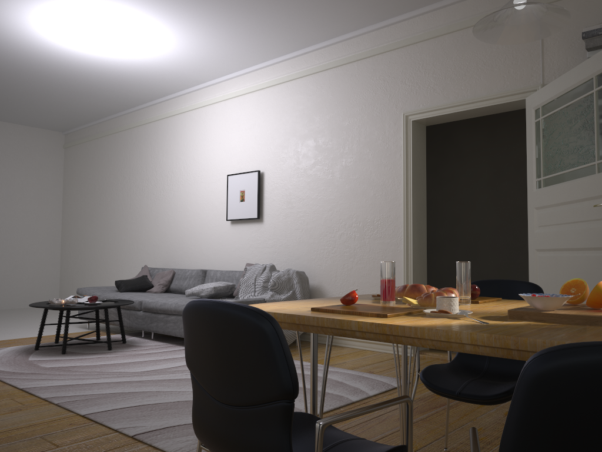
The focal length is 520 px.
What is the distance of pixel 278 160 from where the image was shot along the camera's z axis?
6.01m

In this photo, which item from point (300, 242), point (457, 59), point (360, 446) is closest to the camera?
point (360, 446)

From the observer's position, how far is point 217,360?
3.69 feet

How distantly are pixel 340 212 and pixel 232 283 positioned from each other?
1.46m

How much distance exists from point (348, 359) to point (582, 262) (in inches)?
83.7

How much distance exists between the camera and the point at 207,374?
1.17 m

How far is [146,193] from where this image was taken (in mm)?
7813

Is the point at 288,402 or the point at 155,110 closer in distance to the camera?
the point at 288,402

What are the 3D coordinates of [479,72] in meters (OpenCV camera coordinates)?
(1.35, -1.32, 4.47)

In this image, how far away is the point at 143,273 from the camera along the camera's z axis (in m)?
6.87

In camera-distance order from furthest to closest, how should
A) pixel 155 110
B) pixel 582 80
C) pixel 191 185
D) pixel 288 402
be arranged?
pixel 155 110 → pixel 191 185 → pixel 582 80 → pixel 288 402

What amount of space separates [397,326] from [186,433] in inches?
72.9

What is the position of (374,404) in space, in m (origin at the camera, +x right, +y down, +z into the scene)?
(0.11, 0.39, 1.13)

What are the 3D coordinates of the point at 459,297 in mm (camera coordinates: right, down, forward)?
(406, 209, 1535)

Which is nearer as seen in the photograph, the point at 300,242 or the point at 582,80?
the point at 582,80

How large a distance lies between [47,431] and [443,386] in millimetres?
2045

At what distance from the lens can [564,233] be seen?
357 centimetres

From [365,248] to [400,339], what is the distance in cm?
397

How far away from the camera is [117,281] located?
661 cm

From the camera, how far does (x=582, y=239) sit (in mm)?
3360

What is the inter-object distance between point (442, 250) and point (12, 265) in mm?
7306

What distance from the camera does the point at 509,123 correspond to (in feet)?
25.2

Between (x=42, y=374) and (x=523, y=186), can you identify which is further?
(x=523, y=186)
